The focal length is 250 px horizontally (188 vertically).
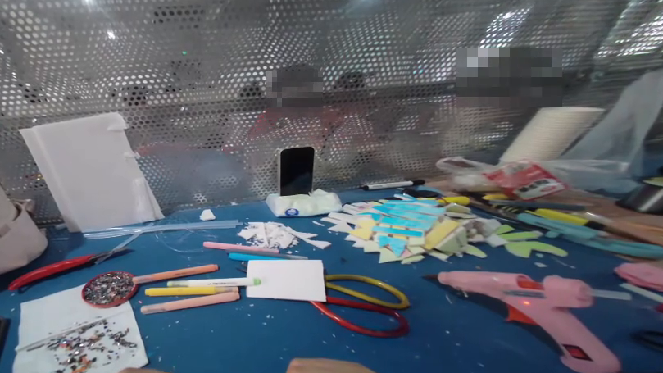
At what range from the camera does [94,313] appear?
0.20 metres

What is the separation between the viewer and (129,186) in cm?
37.2

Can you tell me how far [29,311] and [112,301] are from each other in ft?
0.35

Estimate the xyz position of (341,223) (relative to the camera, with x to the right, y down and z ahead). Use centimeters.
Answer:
(1.9, 9.0, 52.5)

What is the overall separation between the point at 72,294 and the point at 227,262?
22.6 cm

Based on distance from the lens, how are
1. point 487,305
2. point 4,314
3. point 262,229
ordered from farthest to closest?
point 262,229 > point 487,305 > point 4,314

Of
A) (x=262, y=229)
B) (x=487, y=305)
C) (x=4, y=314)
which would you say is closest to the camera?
(x=4, y=314)

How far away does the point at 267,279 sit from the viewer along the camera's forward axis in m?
0.32

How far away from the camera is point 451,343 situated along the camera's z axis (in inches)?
12.55

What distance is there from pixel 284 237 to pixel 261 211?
0.410 ft

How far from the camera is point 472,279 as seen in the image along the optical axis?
0.36 meters

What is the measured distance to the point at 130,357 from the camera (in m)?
0.17

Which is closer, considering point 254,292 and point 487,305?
point 254,292

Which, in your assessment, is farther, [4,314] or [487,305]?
[487,305]

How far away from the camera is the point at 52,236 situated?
0.30 m

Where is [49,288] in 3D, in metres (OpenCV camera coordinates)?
(-0.356, 0.179, 0.206)

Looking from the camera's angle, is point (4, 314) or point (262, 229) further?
point (262, 229)

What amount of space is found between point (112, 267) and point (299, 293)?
0.27 metres

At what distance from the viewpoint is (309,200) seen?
556 millimetres

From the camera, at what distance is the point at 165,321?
0.22m

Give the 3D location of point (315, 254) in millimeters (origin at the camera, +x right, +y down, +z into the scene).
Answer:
(-17, 138, 423)

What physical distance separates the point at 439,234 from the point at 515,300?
13.3cm

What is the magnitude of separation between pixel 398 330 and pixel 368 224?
0.22m
